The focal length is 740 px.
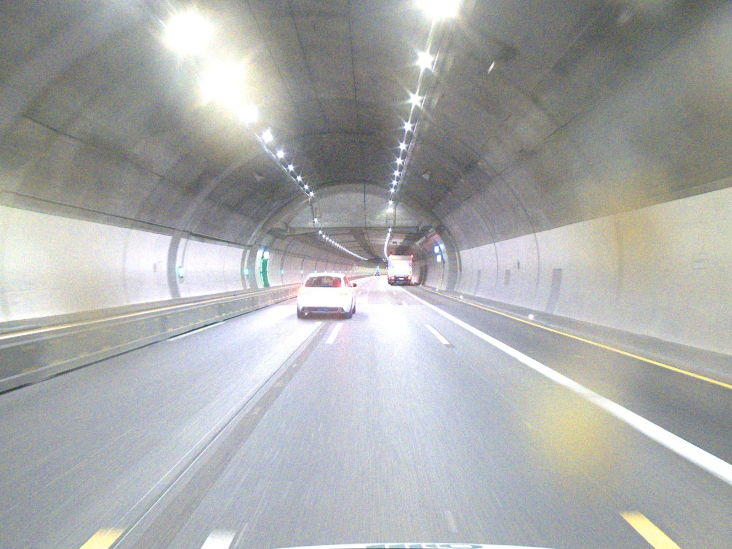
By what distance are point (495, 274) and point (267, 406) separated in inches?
1322

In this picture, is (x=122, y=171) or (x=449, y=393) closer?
(x=449, y=393)

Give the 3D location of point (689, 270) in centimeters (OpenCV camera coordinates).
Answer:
(702, -9, 1586)

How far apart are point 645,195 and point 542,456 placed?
42.6 feet

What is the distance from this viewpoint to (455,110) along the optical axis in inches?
1038

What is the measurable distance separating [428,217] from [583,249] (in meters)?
36.1

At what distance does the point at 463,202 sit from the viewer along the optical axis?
4219 cm

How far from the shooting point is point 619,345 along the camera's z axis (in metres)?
15.5

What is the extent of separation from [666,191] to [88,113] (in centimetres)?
1525

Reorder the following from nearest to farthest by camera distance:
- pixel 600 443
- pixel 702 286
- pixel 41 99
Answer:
pixel 600 443, pixel 702 286, pixel 41 99

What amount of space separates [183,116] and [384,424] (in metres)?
20.8

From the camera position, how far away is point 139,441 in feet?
22.2

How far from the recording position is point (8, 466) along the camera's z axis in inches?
229

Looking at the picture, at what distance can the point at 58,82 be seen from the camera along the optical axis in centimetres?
1812

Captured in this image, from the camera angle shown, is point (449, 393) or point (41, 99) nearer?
point (449, 393)

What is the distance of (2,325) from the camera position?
1873 centimetres

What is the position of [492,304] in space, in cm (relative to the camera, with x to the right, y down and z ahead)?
(590, 133, 3416)

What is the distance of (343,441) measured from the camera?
684 cm

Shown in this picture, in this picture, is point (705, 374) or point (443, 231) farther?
point (443, 231)

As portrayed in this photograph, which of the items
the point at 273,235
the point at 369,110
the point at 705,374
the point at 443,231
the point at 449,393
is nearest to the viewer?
the point at 449,393

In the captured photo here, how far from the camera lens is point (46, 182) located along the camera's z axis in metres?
21.2

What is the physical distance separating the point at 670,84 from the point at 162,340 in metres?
11.4

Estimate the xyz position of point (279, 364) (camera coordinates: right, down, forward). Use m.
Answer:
(-1.41, 1.40, 12.17)
